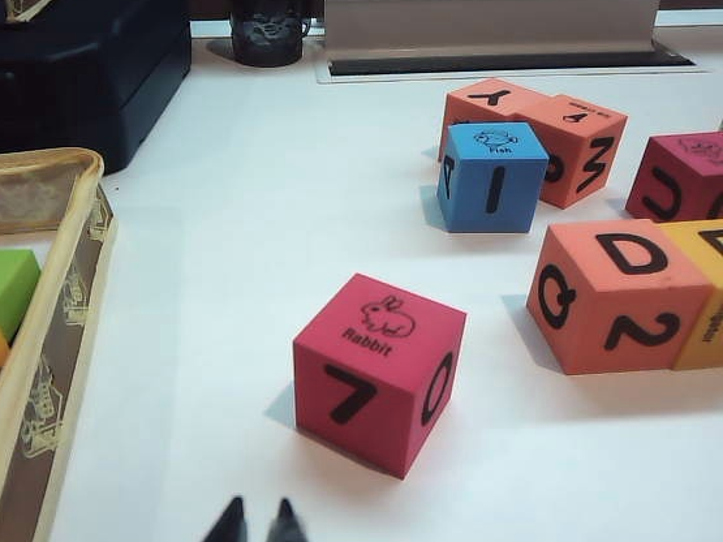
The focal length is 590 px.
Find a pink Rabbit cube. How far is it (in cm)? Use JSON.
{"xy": [381, 373], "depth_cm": 20.9}
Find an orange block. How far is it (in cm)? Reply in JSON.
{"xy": [612, 297], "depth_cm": 24.6}
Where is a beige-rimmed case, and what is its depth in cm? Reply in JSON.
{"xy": [21, 401], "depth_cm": 20.4}
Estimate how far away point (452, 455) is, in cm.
24.1
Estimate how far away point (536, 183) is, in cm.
34.6
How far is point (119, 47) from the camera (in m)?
0.413
